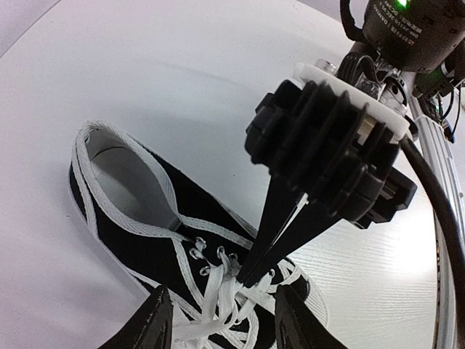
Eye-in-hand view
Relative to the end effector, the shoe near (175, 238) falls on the left.
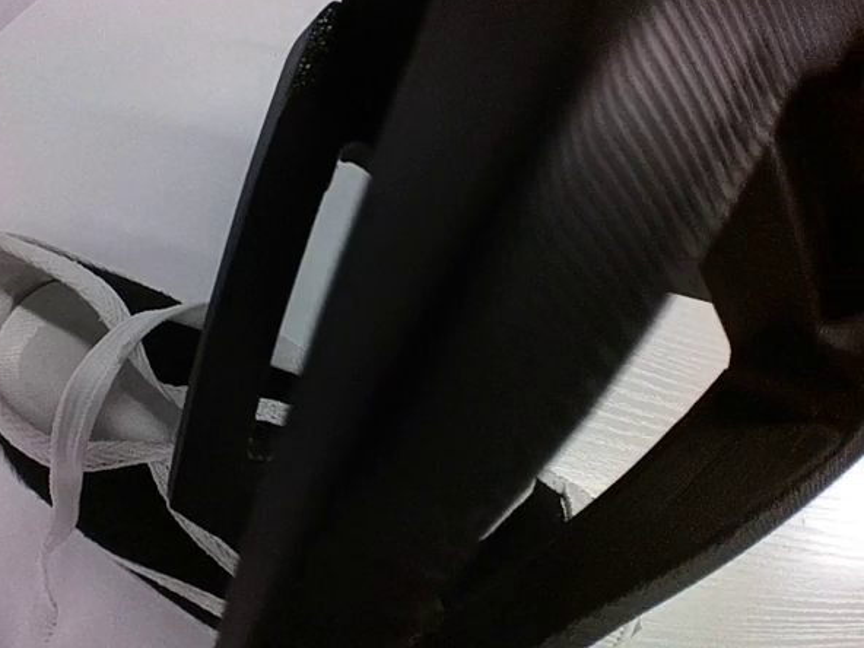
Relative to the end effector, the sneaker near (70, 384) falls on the left.
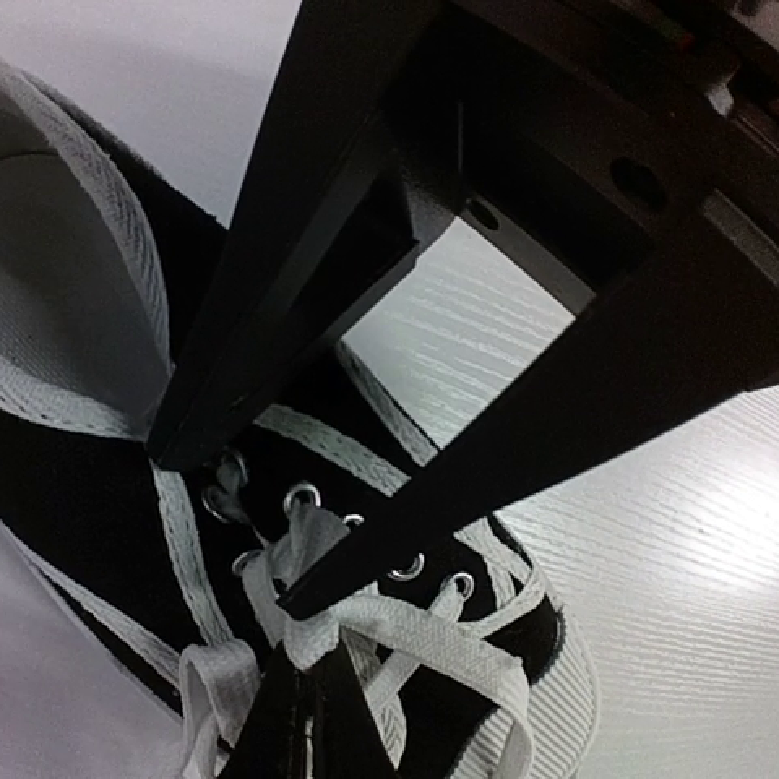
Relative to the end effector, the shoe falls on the left.
